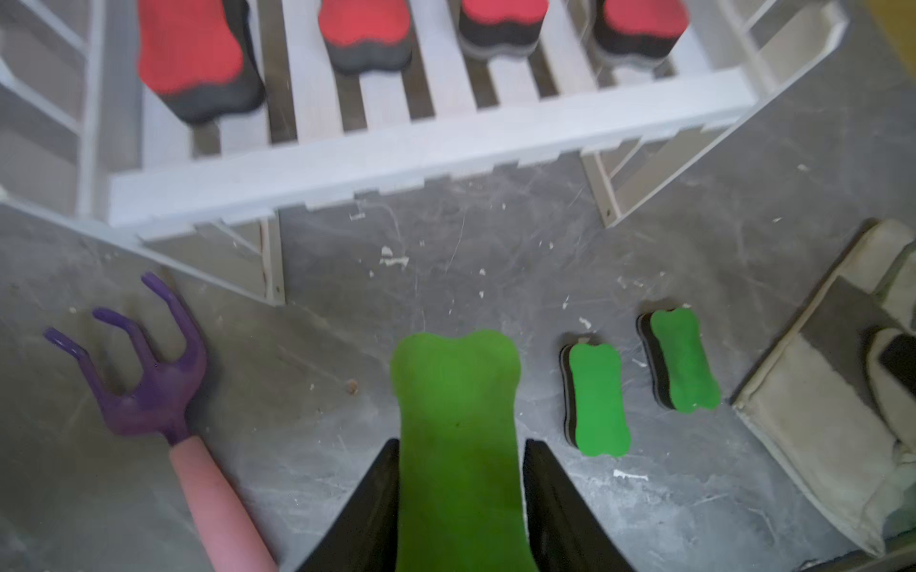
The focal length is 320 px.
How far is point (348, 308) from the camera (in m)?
0.255
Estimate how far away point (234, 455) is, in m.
0.225
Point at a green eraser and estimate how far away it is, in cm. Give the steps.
Location: (589, 364)
Edge pixels: (565, 403), (622, 397)
Span in the image = sqrt((622 - 565)^2 + (403 - 397)^2) = 57 px
Real span: about 4.0 cm
Distance = focal length * real span / span in the image = 320 * 4.0 / 57 = 22.5 cm
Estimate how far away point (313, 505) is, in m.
0.221
